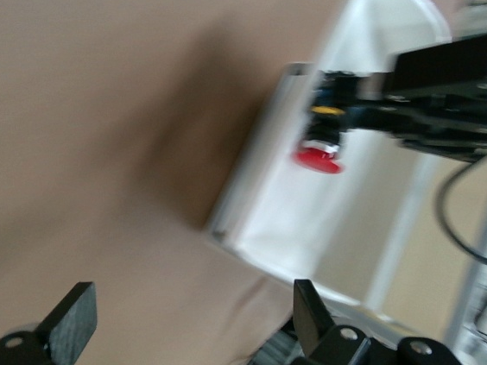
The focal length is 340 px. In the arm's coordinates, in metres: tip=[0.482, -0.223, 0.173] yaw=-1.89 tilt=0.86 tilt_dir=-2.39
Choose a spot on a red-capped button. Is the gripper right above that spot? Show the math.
Red-capped button: pixel (313, 158)
Spot straight below the gripper: (48, 171)
Error right in the picture ~ 0.194 m
Error up in the picture ~ -0.013 m (measured in the arm's xy plane; from this camera angle, the point appears above the landing spot)
Picture right, in the arm's axes = (cos(yaw), sin(yaw)) = (cos(-1.89), sin(-1.89)) = (-0.314, -0.949)
Picture up, in the arm's axes = (-sin(yaw), cos(yaw)) = (0.949, -0.314)
Move = error right * picture right + error up * picture up = 0.194 * (-0.314, -0.949) + (-0.013) * (0.949, -0.314) = (-0.073, -0.180) m
Goal = tip + move = (0.482, -0.223) + (-0.073, -0.180) = (0.409, -0.403) m
Distance to move = sqrt((-0.073)**2 + (-0.180)**2) = 0.194 m
Lined up (within 0.02 m)? 0.194 >= 0.02, so no
